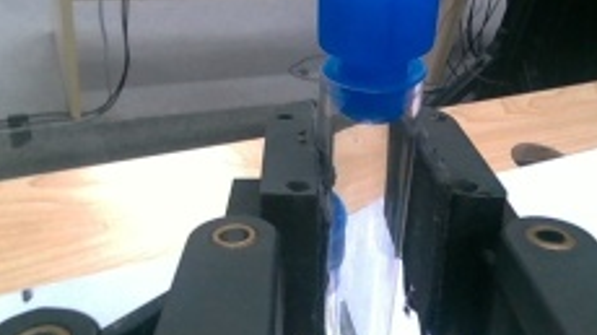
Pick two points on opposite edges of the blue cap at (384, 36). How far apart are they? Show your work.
Physical size ≈ 1.6 cm
Opposite edges: (320, 36), (434, 36)
Apparent size = 434 - 320 = 114 px
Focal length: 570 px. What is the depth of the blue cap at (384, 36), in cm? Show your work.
Depth = focal length * physical size / apparent size = 570 * 1.6 / 114 = 8.0 cm
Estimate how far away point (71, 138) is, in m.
1.448
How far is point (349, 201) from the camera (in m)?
0.088
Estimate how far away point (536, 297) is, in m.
0.064
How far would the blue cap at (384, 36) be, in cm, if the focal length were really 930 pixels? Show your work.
Depth = focal length * physical size / apparent size = 930 * 1.6 / 114 = 13.1 cm
